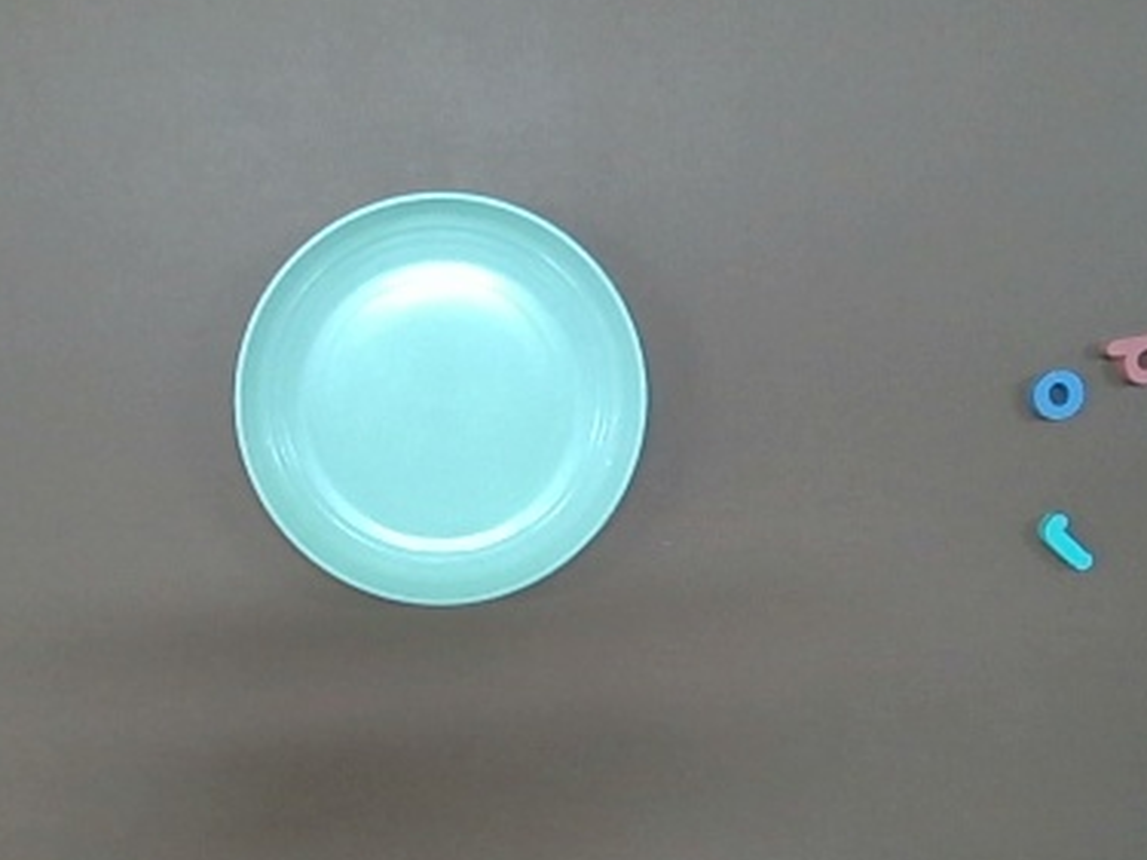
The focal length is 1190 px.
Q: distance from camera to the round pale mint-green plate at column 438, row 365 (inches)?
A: About 23.1in
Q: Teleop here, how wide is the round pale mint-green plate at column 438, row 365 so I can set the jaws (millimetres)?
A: About 195mm
